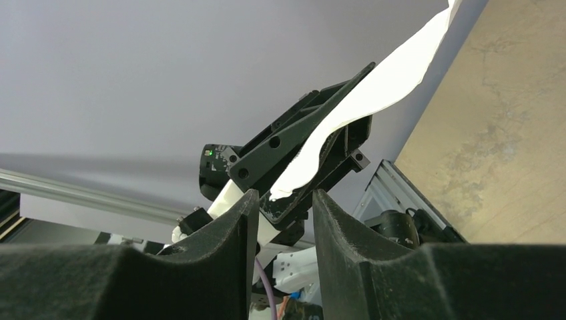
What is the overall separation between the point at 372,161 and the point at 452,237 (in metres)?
0.289

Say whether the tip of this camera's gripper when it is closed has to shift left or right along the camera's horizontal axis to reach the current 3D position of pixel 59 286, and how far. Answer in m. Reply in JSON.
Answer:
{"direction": "left", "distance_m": 0.024}

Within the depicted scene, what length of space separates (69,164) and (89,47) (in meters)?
0.271

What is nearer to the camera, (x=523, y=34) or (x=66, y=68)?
(x=523, y=34)

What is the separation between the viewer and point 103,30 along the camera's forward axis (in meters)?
0.523

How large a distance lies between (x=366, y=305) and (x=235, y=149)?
19.6 cm

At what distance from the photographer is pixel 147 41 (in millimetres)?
541

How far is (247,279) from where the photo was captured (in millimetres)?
100

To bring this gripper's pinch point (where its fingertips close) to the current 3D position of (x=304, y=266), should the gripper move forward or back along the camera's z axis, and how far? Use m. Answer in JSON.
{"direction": "forward", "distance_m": 0.355}

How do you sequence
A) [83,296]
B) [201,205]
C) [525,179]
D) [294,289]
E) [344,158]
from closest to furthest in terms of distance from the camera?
[83,296] < [344,158] < [525,179] < [294,289] < [201,205]

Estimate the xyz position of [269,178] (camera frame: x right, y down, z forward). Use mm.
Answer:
(-13, 10, 211)

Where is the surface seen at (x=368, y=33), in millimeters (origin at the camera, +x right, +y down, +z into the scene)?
(162, -268, 585)

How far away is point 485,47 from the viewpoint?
20.85 inches

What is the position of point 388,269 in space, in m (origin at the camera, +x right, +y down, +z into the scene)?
(0.015, 0.016, 0.044)

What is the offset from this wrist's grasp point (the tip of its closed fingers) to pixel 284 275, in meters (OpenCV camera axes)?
(-0.006, 0.183, 0.370)

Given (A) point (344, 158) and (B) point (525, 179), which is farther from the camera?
(B) point (525, 179)

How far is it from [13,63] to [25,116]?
0.345ft

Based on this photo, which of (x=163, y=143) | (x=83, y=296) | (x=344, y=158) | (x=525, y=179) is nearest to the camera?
(x=83, y=296)

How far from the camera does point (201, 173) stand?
11.62 inches

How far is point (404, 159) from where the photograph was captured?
2.193 ft

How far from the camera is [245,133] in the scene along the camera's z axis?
654 millimetres

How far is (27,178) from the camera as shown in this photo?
626mm

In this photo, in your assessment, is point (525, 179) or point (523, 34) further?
point (523, 34)

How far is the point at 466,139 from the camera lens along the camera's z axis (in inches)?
20.30

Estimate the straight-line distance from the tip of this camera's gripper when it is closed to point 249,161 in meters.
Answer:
0.068

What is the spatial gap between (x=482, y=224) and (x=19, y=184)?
901mm

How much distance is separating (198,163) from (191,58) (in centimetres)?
23.3
